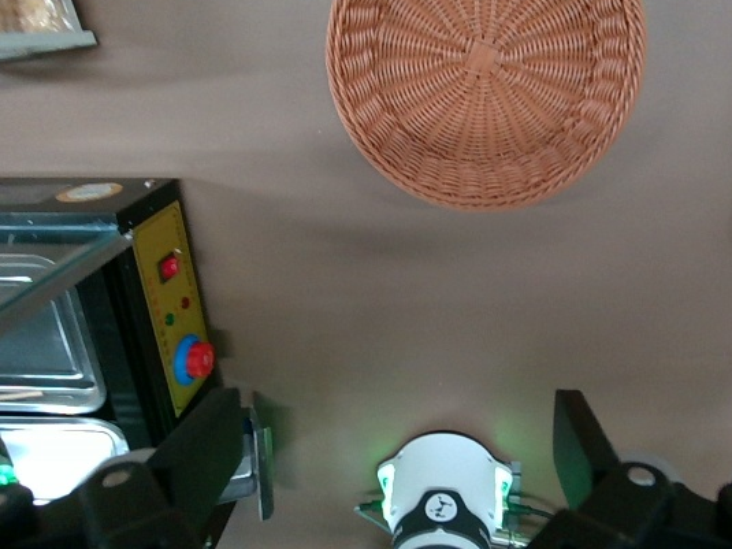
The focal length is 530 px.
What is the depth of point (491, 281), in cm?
64.0
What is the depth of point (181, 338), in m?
0.605
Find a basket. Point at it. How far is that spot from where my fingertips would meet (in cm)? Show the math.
Where the fingertips would meet: pixel (402, 397), depth ≈ 16.3 cm
Basket: pixel (485, 59), depth ≈ 53.1 cm
Ahead = object depth − fingertip depth = 53.1 − 16.3 = 36.8 cm
Right of the fingertips ≈ 5.6 cm
Down from the fingertips ≈ -22.1 cm
Straight-line distance = √(ahead² + right² + down²) = √(36.8² + 5.6² + (-22.1)²) = 43.3 cm
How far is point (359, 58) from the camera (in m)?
0.518
